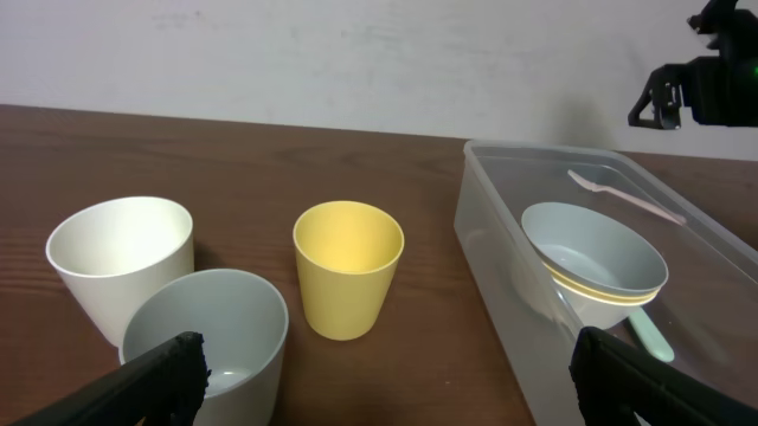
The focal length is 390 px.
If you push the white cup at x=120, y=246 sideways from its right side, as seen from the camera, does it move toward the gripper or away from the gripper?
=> Away from the gripper
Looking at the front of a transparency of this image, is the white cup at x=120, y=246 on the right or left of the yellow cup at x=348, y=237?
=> Left
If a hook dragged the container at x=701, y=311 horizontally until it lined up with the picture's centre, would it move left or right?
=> Left
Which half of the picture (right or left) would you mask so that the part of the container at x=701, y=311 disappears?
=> Right
